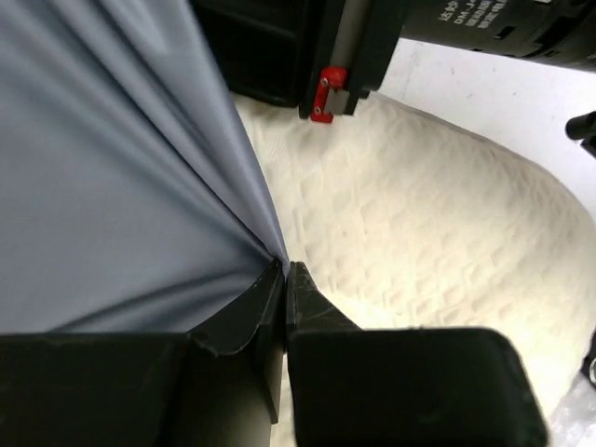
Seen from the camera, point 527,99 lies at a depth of 11.6 in.
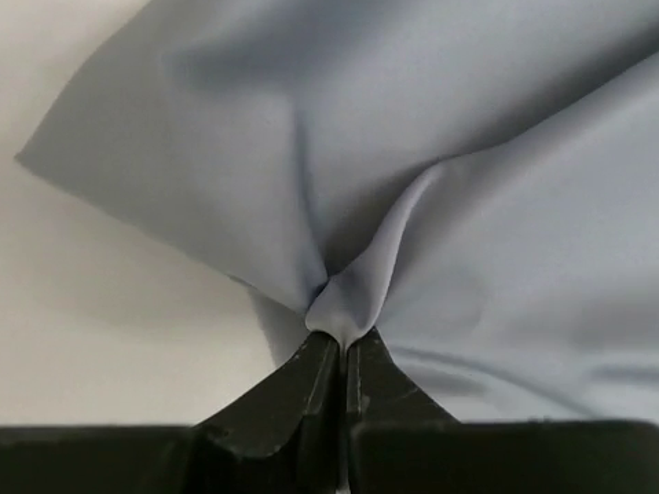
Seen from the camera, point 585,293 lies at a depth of 6.3 in.
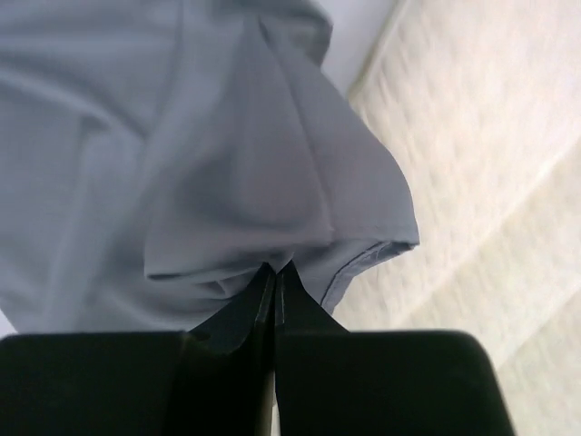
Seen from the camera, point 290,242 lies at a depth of 6.2 in.
